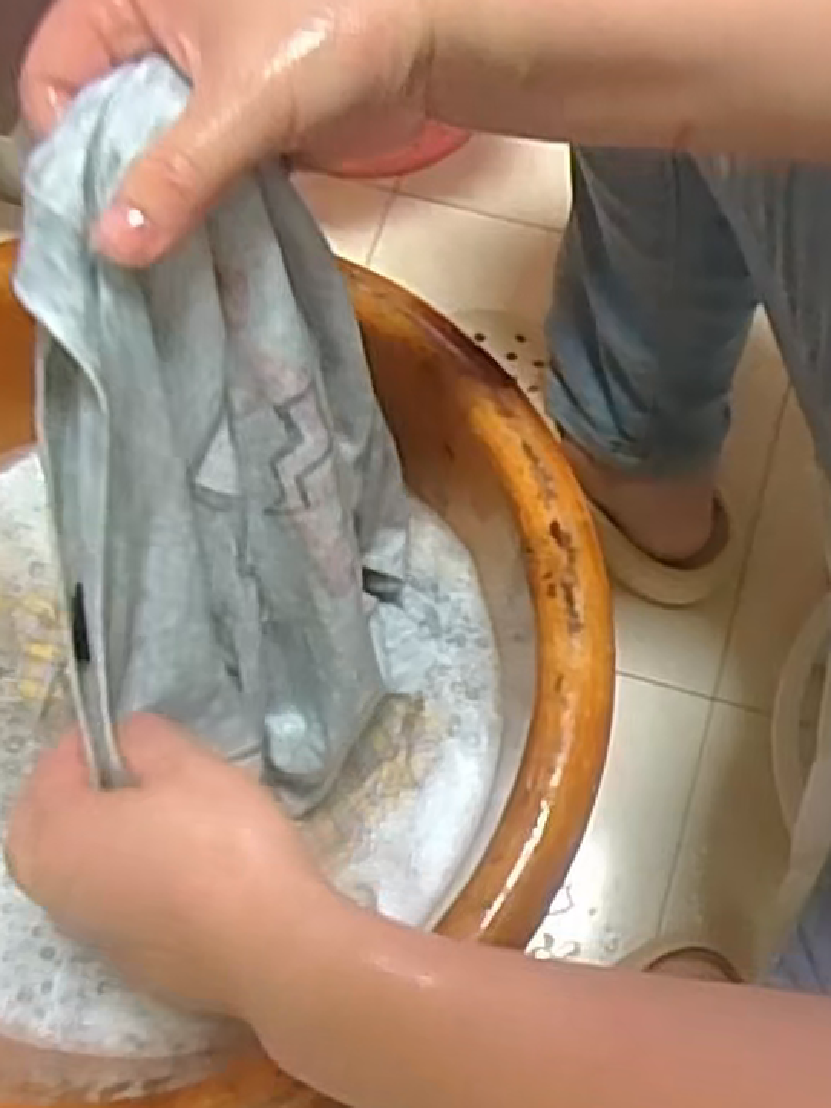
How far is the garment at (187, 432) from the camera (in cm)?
40.1
